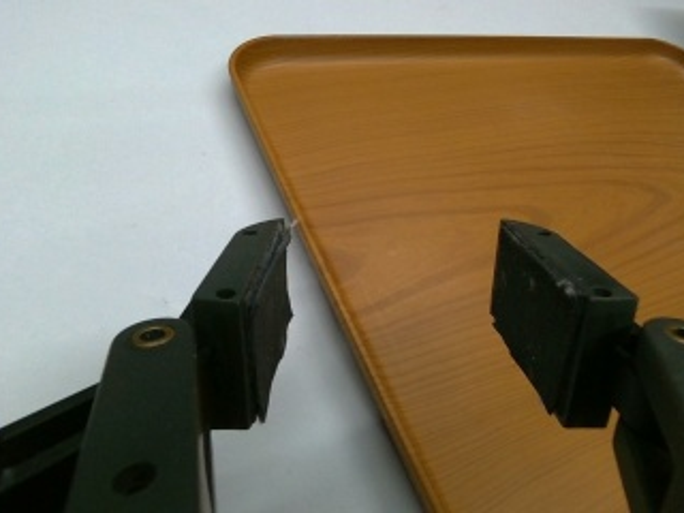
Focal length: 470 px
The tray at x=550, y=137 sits 10 inches from the camera.
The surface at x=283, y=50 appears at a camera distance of 10 inches.
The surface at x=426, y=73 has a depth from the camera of 11 inches.
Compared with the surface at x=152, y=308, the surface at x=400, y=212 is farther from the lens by 2 inches.
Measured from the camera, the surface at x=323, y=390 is 6 inches away.
